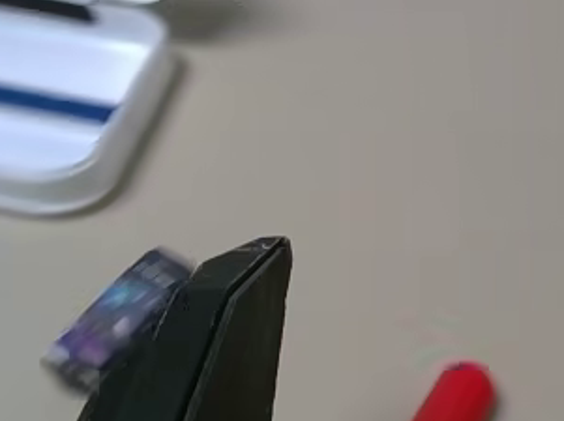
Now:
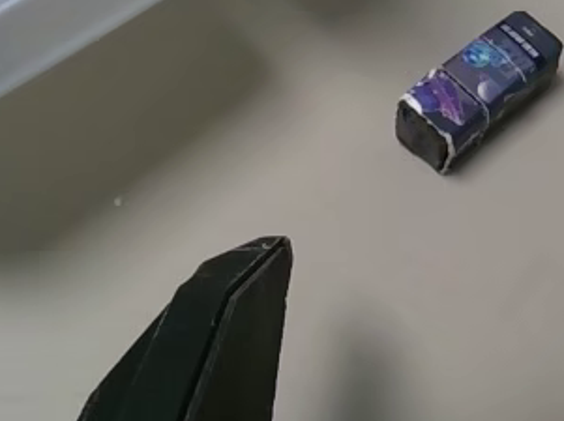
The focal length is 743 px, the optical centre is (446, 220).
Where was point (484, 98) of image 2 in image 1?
[123, 332]
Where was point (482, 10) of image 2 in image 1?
[132, 251]
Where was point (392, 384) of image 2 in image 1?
out of view
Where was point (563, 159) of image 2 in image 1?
hidden
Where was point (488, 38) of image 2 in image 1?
[123, 279]
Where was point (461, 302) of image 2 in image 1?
out of view
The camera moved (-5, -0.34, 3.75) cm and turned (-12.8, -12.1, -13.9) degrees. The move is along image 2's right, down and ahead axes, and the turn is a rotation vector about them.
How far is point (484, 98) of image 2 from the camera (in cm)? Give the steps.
In image 1: (123, 332)
Lens distortion: small
With the camera's turn undone = (123, 332) rotated by (12.8, 12.1, 13.9) degrees = (298, 107)
Shift in x = 298 - 484 = -186 px
Pixels from centre = 298 - 446 = -148 px
Depth = (focal length × move right - pixels from centre × move ahead) / shift = (743 × (-5) - (-148) × 3.75) / (-186) = (-3715 - (-555)) / (-186) = -3160 / (-186) = 17.0 cm
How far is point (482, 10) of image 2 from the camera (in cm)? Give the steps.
In image 1: (132, 251)
Lens distortion: small
With the camera's turn undone = (132, 251) rotated by (12.8, 12.1, 13.9) degrees = (319, 32)
Shift in x = 319 - 482 = -163 px
Pixels from centre = 319 - 446 = -127 px
Depth = (focal length × move right - pixels from centre × move ahead) / shift = (743 × (-5) - (-127) × 3.75) / (-163) = (-3715 - (-476.25)) / (-163) = -3238.75 / (-163) = 19.9 cm
